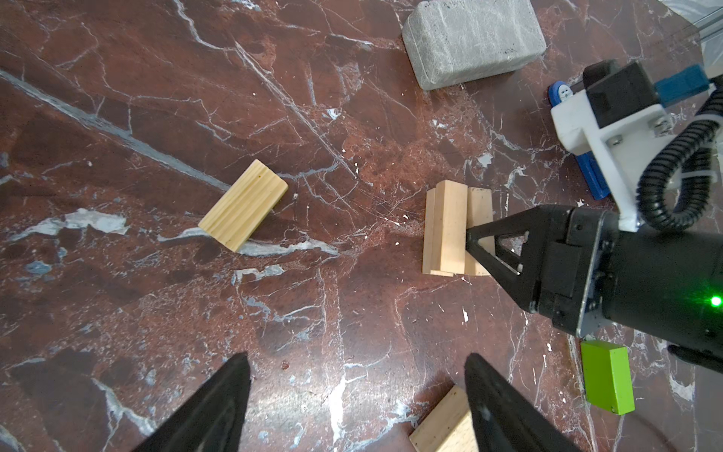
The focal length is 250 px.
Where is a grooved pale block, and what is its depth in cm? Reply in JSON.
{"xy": [450, 193], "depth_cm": 22.4}
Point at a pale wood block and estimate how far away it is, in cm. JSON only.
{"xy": [257, 190], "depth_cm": 18.6}
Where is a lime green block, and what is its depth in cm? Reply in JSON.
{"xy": [606, 364], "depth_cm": 27.1}
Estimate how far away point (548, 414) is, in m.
0.268
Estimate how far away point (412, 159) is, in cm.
25.0
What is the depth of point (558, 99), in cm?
32.5
